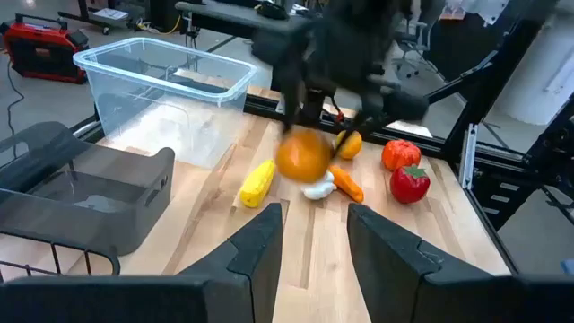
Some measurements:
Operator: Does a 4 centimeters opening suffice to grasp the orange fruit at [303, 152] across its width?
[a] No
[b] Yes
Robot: [a] No
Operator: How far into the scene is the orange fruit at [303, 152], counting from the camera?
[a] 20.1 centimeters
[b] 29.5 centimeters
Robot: [b] 29.5 centimeters
